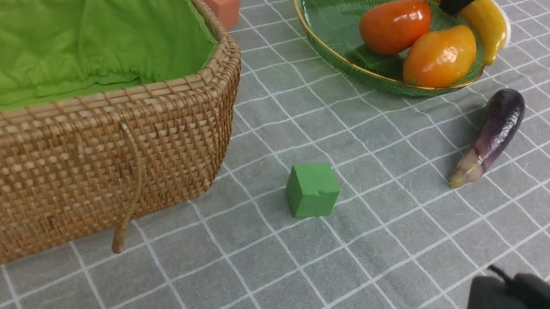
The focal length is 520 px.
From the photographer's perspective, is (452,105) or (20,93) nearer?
(20,93)

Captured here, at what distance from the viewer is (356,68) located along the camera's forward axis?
546mm

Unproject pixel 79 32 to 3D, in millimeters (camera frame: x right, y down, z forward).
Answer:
(-166, -103, 465)

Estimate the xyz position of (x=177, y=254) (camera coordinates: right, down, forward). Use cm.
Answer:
(-8.1, 8.3, 43.6)

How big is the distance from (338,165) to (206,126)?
0.189m

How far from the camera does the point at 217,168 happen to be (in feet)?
1.544

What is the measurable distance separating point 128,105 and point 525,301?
30.1cm

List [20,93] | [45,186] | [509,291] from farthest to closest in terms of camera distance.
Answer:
[20,93]
[45,186]
[509,291]

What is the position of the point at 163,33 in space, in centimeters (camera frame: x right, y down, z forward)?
(-9.7, -10.5, 47.1)

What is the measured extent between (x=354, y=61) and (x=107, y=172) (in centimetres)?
37.1

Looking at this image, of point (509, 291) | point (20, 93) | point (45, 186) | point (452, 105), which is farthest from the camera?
point (452, 105)

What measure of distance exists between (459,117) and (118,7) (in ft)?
1.348

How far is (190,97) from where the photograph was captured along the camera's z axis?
1.236 ft

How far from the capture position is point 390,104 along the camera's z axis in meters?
0.638

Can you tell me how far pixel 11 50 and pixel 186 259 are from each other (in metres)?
0.224

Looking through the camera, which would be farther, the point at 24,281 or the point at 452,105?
the point at 452,105

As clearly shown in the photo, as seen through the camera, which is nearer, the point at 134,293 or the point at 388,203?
the point at 134,293

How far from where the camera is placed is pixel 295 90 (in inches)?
24.46

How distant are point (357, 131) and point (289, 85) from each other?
10.2 cm

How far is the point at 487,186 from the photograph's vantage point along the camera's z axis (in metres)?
0.564

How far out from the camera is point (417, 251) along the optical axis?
484 millimetres

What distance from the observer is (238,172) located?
1.680ft

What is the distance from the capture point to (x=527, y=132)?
25.45 inches
